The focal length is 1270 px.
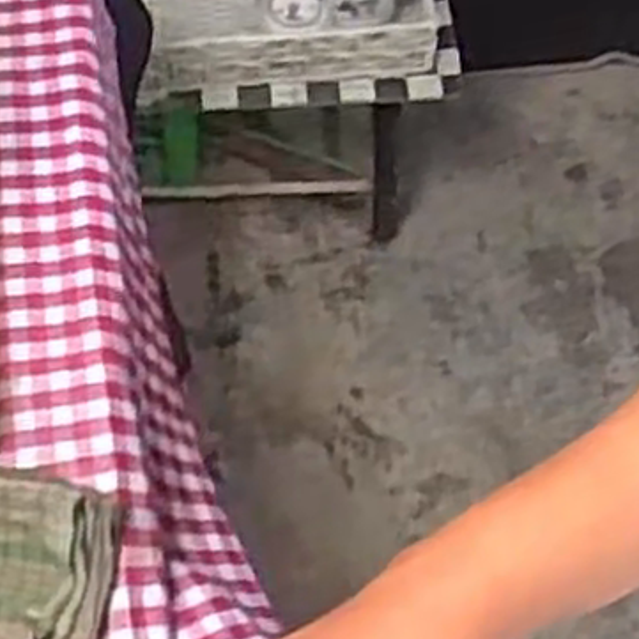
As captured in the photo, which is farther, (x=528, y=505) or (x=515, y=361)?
(x=515, y=361)

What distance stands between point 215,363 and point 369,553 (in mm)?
353

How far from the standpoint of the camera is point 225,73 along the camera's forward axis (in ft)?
4.615

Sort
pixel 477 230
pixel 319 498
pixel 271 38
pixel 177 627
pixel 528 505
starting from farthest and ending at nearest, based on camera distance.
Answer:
pixel 477 230 → pixel 319 498 → pixel 271 38 → pixel 177 627 → pixel 528 505

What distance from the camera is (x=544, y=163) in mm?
1917

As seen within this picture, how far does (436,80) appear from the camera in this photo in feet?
4.741

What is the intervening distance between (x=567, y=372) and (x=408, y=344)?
221 mm

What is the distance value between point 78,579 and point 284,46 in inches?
31.14

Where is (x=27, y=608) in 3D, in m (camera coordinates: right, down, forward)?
(-0.165, 0.163, 0.756)

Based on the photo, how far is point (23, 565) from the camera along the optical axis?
30.18 inches

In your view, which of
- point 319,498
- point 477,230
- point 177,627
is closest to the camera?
point 177,627

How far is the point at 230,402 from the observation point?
170.6 centimetres

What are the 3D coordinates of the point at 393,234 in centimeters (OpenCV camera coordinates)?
(10.9, -12.5, 186.2)

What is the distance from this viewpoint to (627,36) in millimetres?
2019

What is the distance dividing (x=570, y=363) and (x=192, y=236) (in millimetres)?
572

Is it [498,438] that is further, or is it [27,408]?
[498,438]

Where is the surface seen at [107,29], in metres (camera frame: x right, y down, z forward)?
(-0.181, -0.247, 1.080)

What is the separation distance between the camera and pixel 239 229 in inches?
73.82

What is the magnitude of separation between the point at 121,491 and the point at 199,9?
2.676ft

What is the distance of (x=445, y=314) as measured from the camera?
70.09 inches

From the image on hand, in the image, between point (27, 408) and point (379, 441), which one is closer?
point (27, 408)

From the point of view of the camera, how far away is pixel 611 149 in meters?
1.931

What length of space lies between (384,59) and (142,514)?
0.763 m
